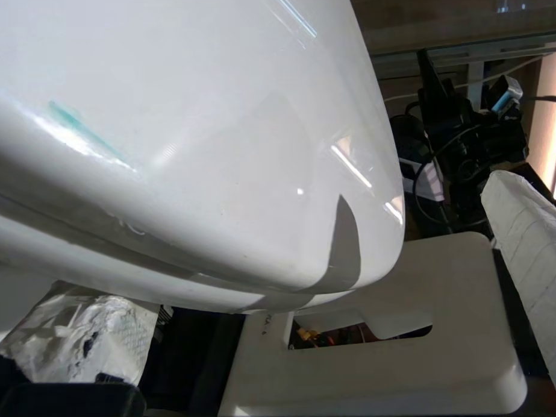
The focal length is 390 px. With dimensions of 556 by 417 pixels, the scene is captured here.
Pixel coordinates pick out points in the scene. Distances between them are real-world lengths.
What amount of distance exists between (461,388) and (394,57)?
42.76 inches

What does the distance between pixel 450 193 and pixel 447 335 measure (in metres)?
0.34

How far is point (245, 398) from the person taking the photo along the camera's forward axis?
339 millimetres

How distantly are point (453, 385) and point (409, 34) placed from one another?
1131 mm

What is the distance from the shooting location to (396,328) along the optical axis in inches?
14.89

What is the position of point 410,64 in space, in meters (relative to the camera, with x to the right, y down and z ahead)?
(0.400, -0.432, 1.150)

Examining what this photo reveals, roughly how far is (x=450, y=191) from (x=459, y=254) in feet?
0.89

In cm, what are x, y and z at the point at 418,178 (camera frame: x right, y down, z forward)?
(21.2, -4.5, 57.4)

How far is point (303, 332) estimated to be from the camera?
406mm

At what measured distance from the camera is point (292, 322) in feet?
1.28

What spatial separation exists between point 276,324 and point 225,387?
73 mm

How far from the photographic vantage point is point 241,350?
1.223 feet

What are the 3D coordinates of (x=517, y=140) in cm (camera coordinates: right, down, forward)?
(32.4, -9.2, 50.7)

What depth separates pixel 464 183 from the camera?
569 mm

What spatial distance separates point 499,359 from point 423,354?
5.5 cm

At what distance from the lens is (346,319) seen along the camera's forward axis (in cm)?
40.8

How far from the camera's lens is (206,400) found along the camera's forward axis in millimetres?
352

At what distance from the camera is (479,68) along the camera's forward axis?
3.585 ft
